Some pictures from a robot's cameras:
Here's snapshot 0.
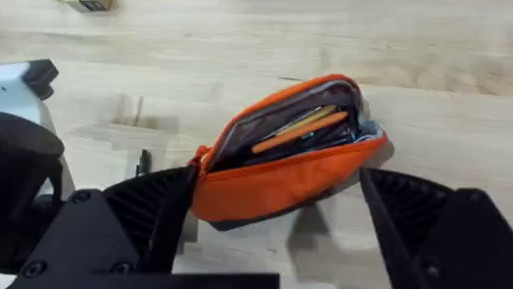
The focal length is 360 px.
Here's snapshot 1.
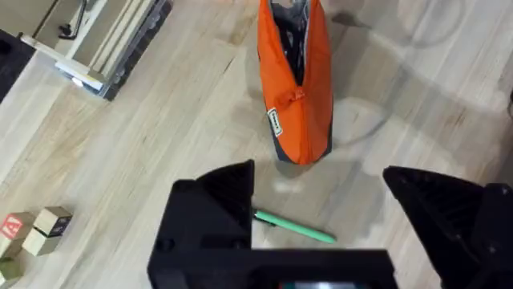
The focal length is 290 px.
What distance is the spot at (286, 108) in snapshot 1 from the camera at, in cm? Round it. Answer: 36 cm
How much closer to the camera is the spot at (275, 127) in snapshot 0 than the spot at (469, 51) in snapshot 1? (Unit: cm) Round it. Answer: 6 cm
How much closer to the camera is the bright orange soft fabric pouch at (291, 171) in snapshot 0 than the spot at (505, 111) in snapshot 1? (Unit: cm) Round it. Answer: 6 cm
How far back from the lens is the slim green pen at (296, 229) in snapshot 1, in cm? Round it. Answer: 41 cm
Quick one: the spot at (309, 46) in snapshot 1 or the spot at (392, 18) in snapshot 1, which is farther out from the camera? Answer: the spot at (392, 18) in snapshot 1
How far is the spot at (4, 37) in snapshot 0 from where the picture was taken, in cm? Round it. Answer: 65 cm
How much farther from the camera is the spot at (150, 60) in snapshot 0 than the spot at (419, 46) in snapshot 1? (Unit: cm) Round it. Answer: 10 cm
